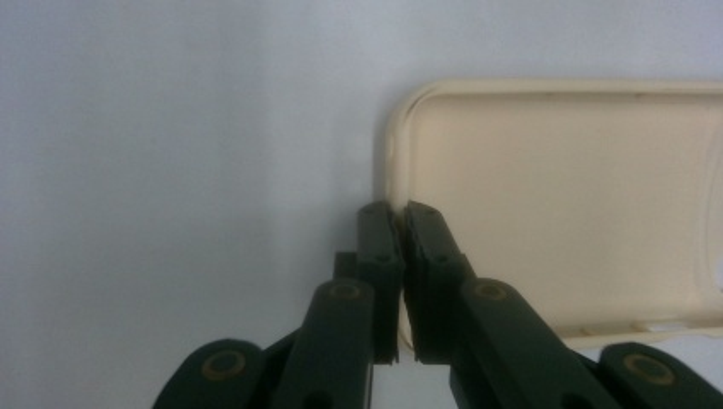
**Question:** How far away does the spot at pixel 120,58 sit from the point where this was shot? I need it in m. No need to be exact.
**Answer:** 0.09 meters

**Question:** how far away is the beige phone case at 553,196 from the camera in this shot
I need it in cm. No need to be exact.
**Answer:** 12 centimeters

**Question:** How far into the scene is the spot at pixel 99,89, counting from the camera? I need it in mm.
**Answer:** 94 millimeters

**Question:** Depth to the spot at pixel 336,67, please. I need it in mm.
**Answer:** 104 millimeters

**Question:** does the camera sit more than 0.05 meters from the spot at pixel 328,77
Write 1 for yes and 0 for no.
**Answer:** 1

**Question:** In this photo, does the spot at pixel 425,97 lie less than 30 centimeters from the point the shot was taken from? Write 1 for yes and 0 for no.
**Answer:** 1

